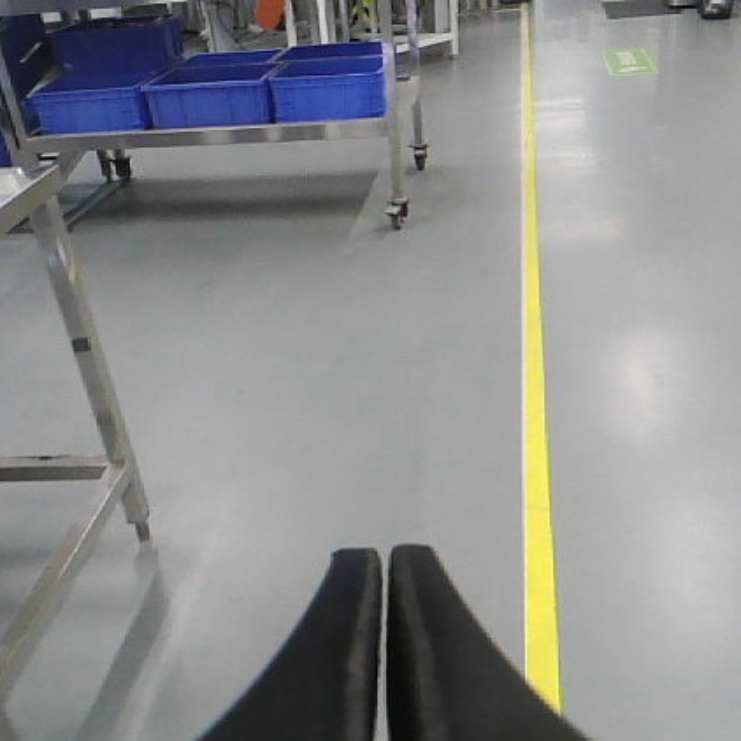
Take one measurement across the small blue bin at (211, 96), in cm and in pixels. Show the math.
Actual size: about 47.1 cm
Edges: (144, 96), (269, 96)
Apparent size = 269 - 144 = 125 px
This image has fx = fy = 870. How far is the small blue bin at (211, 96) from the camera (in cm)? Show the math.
Distance from the camera = focal length * actual size / apparent size = 870 * 47.1 / 125 = 327.8 cm
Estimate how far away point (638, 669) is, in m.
1.402
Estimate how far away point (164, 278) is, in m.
2.997
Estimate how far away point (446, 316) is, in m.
2.564
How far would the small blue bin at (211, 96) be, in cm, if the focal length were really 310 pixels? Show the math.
Distance from the camera = focal length * actual size / apparent size = 310 * 47.1 / 125 = 116.8 cm
